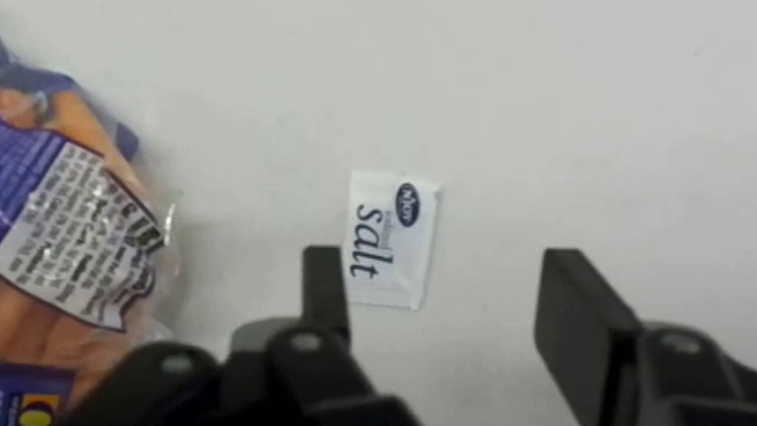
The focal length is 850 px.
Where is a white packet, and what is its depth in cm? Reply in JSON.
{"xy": [394, 200], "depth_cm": 24.0}
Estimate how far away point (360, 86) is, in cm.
23.3
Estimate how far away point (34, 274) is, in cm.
18.6
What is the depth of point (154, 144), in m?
0.226
